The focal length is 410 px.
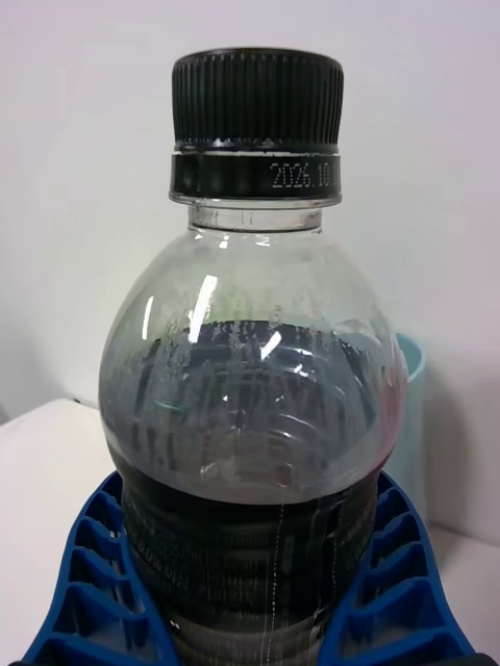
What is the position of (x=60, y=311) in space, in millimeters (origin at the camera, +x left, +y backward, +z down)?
(366, -808, -49)

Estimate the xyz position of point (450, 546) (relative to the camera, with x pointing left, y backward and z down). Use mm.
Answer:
(-203, -401, 209)

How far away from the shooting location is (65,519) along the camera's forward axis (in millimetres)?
550

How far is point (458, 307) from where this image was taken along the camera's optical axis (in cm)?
34.1

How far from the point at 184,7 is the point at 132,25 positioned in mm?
79

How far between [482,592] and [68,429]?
72.3cm

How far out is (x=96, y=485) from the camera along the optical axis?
24.07 inches

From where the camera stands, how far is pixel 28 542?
51.9 cm

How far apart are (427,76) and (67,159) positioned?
1.676 feet

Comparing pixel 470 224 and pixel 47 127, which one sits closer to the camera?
pixel 470 224

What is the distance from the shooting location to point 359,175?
0.351 meters

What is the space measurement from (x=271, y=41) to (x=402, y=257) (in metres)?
0.223

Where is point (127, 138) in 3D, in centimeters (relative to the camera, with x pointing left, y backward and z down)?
(14.8, -51.0, -24.8)

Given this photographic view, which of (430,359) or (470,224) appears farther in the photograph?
(430,359)

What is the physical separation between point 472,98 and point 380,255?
0.131m

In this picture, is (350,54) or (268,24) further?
(268,24)

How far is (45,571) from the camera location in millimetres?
469

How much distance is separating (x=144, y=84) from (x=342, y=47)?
243mm

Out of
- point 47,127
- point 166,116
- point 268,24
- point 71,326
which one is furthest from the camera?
point 71,326

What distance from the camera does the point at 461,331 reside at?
346 mm

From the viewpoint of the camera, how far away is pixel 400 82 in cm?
30.8

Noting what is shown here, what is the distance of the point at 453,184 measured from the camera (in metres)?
0.311

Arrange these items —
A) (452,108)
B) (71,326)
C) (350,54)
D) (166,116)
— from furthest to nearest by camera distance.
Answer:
(71,326), (166,116), (350,54), (452,108)
